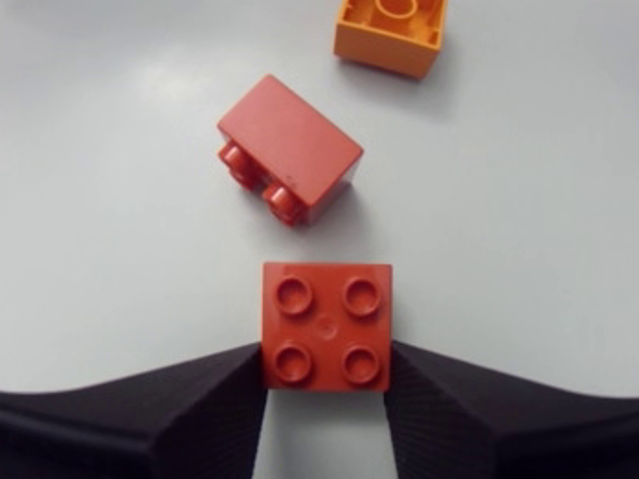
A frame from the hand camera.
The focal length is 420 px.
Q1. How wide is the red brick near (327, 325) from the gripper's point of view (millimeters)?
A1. About 32 mm.

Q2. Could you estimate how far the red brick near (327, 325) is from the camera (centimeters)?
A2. About 10.0 cm.

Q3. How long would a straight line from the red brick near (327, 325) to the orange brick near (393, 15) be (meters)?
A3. About 0.093 m.

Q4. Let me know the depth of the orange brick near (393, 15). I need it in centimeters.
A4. About 11.3 cm.

